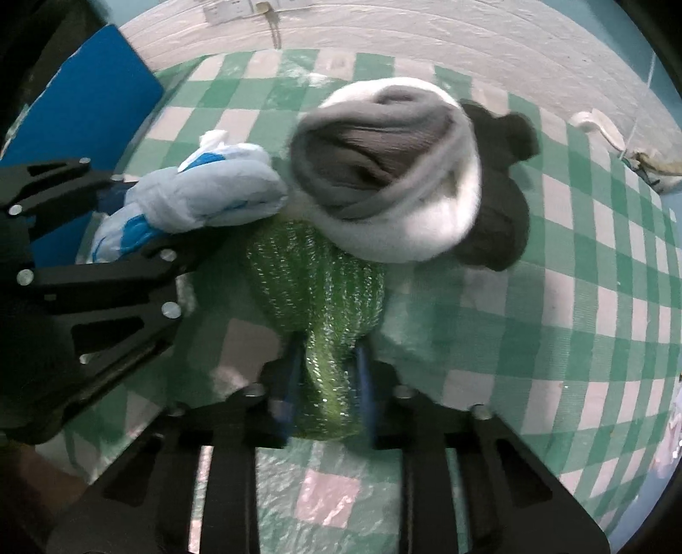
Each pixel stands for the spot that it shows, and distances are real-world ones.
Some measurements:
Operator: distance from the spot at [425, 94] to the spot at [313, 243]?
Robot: It's about 8.1 cm.
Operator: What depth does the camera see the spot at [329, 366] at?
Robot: About 9.9 cm from the camera.
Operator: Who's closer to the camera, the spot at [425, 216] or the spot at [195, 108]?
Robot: The spot at [425, 216], it seems.
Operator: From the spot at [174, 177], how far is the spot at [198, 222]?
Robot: About 2.4 cm apart.
